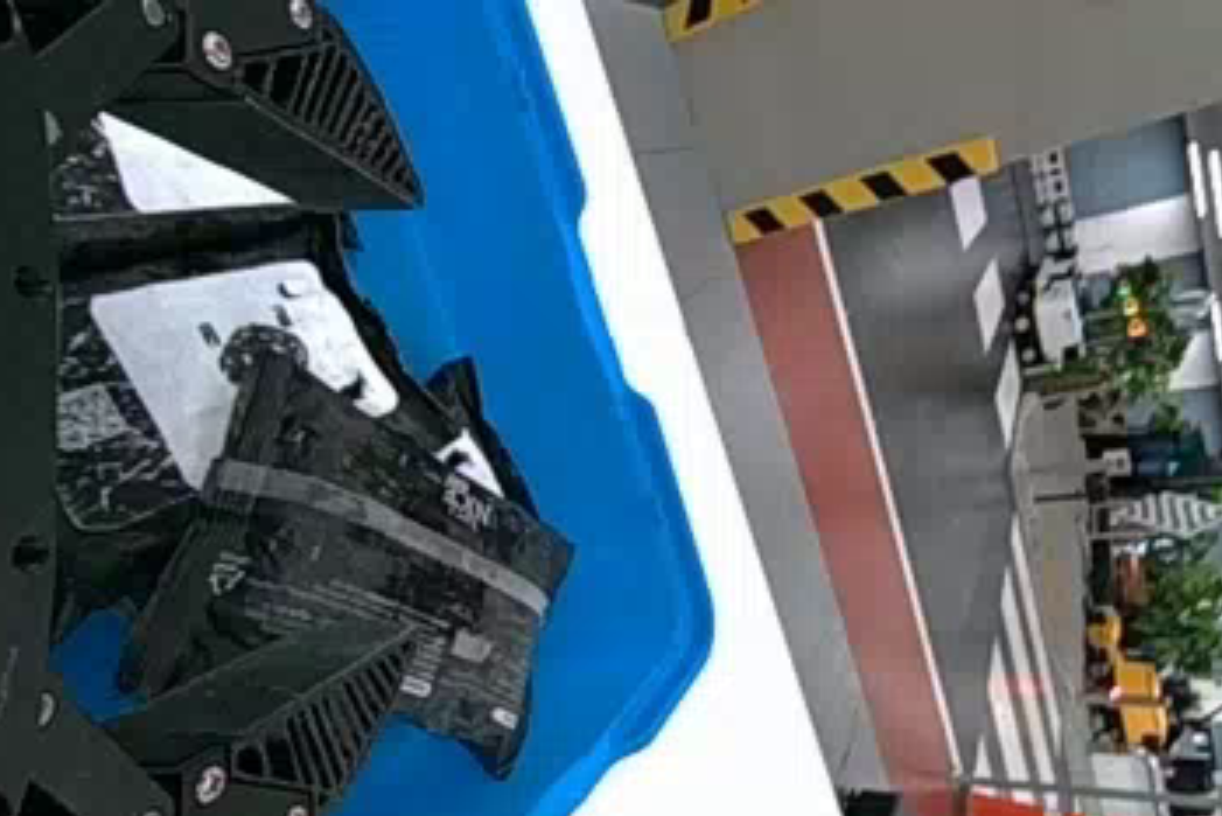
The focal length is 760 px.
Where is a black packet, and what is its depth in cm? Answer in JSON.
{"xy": [341, 534], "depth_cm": 20.2}
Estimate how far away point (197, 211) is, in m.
0.215
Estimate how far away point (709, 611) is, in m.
0.342
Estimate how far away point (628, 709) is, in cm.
29.7
